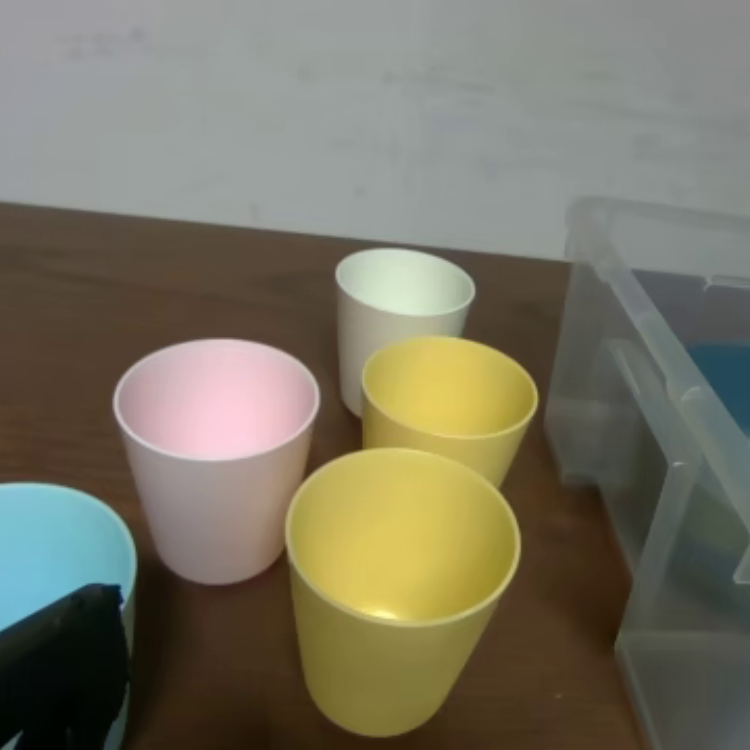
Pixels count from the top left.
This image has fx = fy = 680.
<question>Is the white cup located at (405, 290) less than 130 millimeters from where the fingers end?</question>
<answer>No</answer>
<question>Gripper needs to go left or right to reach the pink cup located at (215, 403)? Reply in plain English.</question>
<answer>The side of the gripper that the pink cup located at (215, 403) is on is the left.</answer>
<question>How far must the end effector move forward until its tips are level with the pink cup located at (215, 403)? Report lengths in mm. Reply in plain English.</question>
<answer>The approach depth from the fingertips to the pink cup located at (215, 403) is about 189 millimeters.</answer>
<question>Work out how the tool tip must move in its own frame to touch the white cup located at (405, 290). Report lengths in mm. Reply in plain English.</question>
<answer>The TCP reaches the white cup located at (405, 290) after a tool-frame translation of 18 millimeters to the left, 55 millimeters down and 301 millimeters forward.</answer>
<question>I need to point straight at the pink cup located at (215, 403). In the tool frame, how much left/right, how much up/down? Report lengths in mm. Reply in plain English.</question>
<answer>The in-plane displacement from the gripper axis to the pink cup located at (215, 403) amounts to 96 millimeters to the left and 68 millimeters down.</answer>
